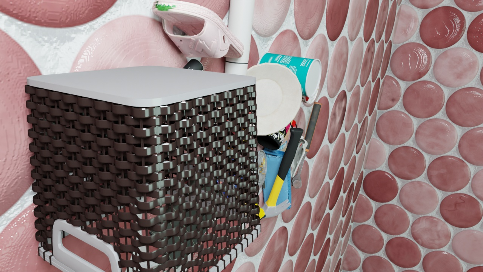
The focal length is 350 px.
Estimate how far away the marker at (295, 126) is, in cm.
124.7
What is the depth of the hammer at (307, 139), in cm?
125.6
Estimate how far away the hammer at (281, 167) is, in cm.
102.7
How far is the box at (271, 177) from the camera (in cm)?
110.1
